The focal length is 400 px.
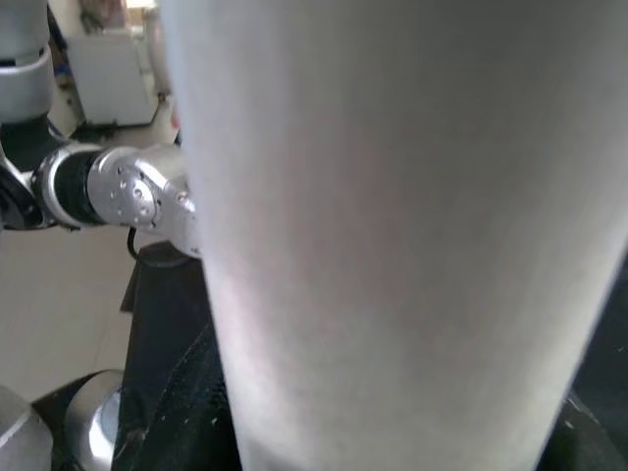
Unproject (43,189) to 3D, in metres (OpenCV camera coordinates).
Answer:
(-0.215, -0.035, 0.308)

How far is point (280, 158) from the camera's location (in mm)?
44

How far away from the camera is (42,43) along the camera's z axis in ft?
0.940

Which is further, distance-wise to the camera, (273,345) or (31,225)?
(31,225)

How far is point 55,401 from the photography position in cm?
38.5

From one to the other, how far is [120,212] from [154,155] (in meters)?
0.053

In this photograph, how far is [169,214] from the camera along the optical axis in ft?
0.928

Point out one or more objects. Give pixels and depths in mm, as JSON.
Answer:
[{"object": "leg", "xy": [393, 235], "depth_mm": 45}]

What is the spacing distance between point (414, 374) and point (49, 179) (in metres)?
0.341

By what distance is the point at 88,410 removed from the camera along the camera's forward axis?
1.253ft

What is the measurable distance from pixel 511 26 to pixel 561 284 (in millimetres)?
31

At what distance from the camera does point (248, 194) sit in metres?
0.048

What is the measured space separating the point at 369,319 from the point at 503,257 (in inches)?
0.68

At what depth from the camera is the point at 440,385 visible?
5.3 cm

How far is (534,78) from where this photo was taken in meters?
0.038

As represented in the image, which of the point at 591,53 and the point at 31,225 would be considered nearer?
the point at 591,53

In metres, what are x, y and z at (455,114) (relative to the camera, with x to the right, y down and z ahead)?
(0.014, -0.012, 0.039)
